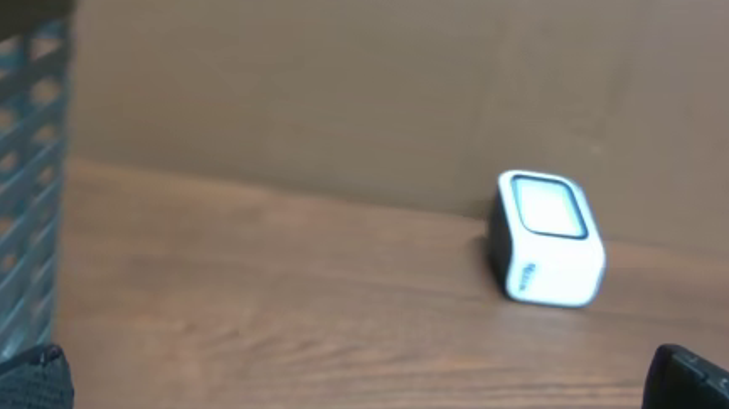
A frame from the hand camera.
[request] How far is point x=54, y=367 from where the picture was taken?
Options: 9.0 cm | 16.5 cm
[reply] 9.0 cm
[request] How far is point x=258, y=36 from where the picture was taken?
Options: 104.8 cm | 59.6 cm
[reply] 59.6 cm
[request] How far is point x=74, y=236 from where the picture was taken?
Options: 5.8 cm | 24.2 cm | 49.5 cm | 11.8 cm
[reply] 49.5 cm
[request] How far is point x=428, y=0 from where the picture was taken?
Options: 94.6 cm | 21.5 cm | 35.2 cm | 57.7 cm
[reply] 57.7 cm
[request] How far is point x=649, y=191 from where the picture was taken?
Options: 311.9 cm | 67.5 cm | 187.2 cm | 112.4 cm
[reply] 67.5 cm
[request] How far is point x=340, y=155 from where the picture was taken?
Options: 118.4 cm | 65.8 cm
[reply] 65.8 cm
